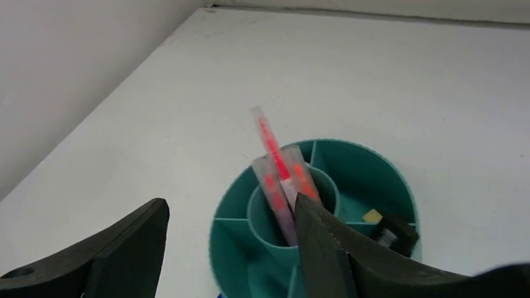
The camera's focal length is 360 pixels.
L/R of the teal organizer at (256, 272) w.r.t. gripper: right
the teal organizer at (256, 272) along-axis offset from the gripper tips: 4 centimeters
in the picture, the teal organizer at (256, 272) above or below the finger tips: below
